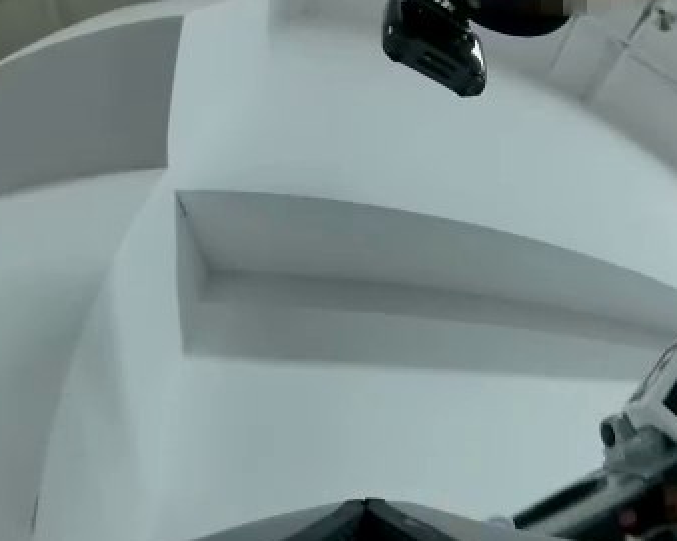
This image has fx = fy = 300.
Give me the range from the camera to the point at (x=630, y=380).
approximately 45.8 cm
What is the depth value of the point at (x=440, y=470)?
approximately 32.4 cm
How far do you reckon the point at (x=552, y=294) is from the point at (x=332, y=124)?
approximately 48.3 cm
